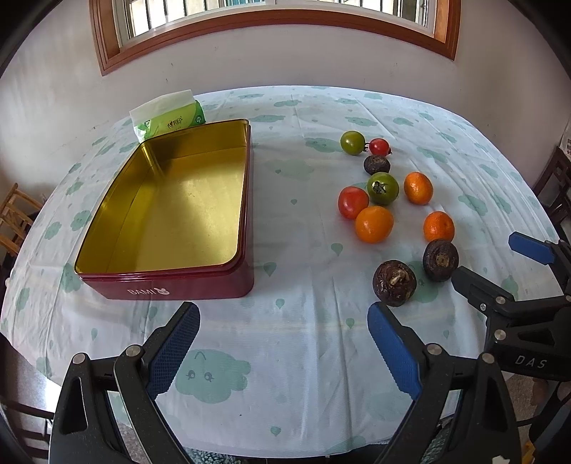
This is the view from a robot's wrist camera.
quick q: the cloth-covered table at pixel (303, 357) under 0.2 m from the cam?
Yes
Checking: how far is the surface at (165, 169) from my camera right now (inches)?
Roughly 11.4 in
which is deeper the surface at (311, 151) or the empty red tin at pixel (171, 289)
The surface at (311, 151)
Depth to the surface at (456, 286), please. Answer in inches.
Roughly 4.6 in
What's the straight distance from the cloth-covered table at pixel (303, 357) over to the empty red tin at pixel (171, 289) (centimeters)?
Roughly 11.4 cm
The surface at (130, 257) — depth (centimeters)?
Roughly 20.0 cm
